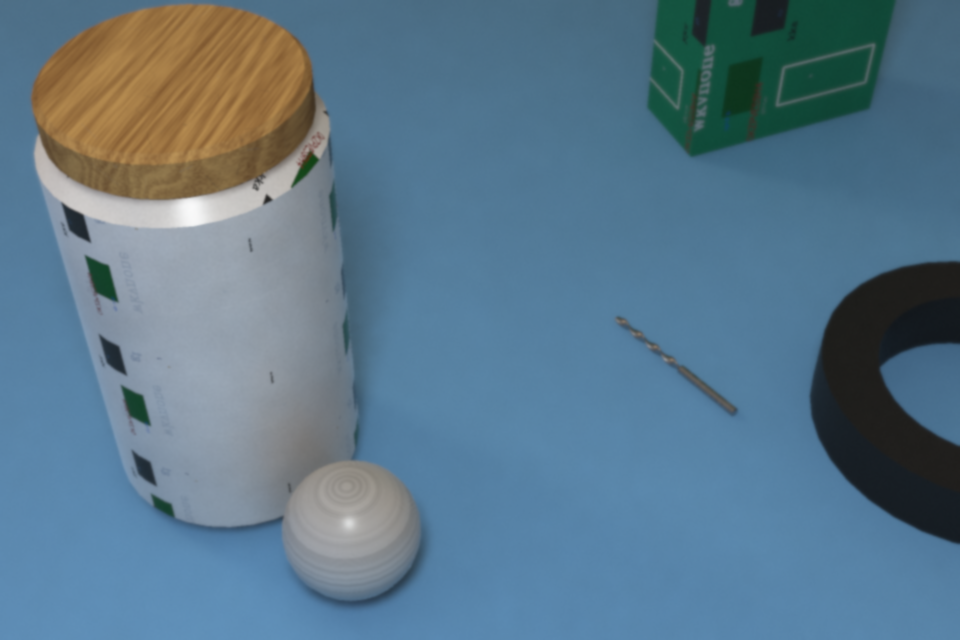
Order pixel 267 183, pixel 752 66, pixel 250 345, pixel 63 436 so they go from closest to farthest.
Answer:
pixel 267 183 < pixel 250 345 < pixel 63 436 < pixel 752 66

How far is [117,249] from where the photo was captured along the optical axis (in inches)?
13.92

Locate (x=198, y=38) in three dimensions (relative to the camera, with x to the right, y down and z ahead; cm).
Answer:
(-7.9, -7.9, 37.4)

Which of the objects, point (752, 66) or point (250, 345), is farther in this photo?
point (752, 66)

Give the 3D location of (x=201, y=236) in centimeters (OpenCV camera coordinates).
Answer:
(-7.3, -2.2, 35.0)

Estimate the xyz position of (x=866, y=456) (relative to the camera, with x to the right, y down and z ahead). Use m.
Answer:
(0.127, 0.045, 0.440)

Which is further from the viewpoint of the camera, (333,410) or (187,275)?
(333,410)

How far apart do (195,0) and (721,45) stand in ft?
0.922

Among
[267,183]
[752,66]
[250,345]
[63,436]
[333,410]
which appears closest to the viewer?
[267,183]

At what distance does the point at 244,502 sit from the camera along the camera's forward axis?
0.426 metres

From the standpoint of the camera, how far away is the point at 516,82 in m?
0.626

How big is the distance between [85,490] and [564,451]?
164 millimetres

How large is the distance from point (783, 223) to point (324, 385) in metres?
0.229

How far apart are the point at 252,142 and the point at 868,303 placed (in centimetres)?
24.6

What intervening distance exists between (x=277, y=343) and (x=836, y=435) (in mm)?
194

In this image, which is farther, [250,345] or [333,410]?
[333,410]

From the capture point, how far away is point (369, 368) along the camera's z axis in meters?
0.493

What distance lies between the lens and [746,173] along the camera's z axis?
57.6cm

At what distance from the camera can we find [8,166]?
1.906 feet

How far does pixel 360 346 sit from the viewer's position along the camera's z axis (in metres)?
0.501

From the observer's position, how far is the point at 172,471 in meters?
0.418

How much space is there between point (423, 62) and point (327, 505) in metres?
0.301

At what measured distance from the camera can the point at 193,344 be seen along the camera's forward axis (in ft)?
1.233
